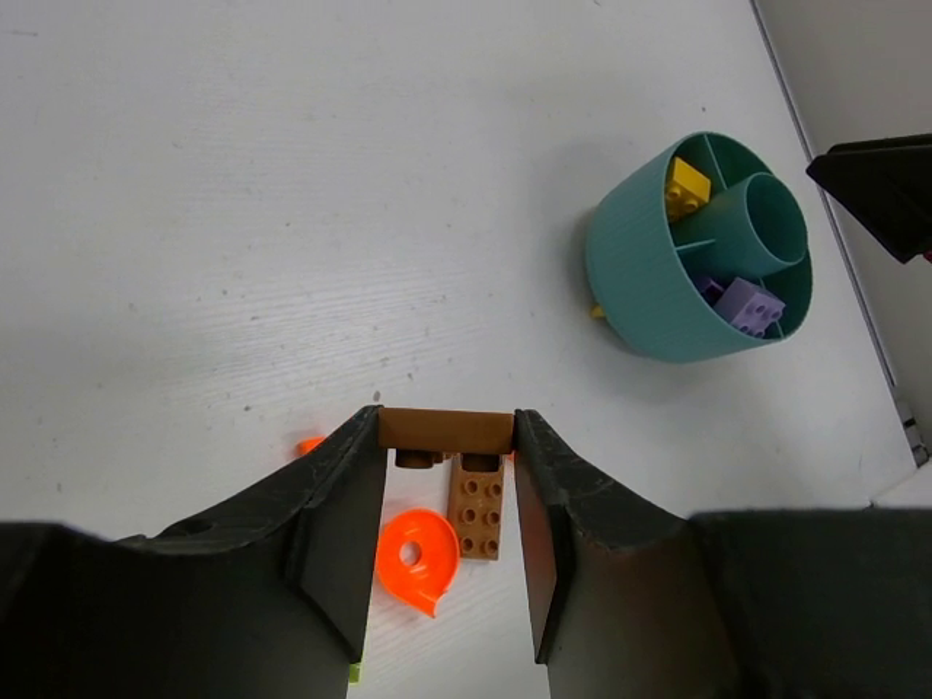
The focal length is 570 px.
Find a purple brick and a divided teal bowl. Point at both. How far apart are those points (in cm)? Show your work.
Purple brick: pixel (752, 309), depth ~ 34.6 cm
Divided teal bowl: pixel (642, 258), depth ~ 35.7 cm
Gap in the image plane ~ 7.1 cm
Depth gap = 35.7 - 34.6 = 1.1 cm
Straight-line distance = sqrt(gap in the image plane**2 + depth gap**2) = sqrt(7.1**2 + 1.1**2) = 7.2 cm
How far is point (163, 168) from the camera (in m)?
0.30
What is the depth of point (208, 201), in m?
0.31
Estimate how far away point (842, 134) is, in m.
0.68
